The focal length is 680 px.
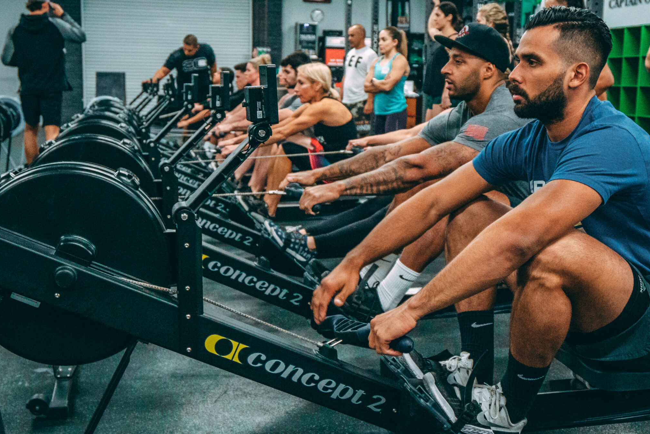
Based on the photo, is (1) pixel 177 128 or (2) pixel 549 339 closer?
(2) pixel 549 339

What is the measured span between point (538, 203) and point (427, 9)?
5552 mm

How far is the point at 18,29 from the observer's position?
592 centimetres

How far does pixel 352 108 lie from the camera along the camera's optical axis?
7147 millimetres

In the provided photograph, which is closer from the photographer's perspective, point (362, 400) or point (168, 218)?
point (362, 400)

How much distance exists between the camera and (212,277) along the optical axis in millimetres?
2854

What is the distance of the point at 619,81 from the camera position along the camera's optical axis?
7783 mm

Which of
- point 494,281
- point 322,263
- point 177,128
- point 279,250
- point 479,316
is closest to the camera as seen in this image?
point 494,281

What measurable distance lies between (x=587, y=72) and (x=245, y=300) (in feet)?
7.70

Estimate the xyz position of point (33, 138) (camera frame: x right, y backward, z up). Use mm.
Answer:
(-2467, -5841, 665)

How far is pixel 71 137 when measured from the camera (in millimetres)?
2795

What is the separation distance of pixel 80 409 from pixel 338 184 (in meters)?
1.14

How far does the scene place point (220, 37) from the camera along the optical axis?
43.0 ft

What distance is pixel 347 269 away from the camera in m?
1.82

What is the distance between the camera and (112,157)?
284 centimetres

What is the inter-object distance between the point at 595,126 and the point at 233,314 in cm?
206

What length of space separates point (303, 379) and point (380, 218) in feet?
5.51

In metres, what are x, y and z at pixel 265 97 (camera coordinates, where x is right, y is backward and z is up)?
(-0.15, -1.74, 0.30)

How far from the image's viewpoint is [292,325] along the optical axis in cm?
317

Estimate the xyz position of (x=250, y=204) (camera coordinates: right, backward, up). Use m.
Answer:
(-0.52, -4.78, 0.09)

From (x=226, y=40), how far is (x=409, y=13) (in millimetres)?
4150

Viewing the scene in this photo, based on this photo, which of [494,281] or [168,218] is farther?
[168,218]

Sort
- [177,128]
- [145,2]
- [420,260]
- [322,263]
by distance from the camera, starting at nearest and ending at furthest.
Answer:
[420,260], [322,263], [177,128], [145,2]
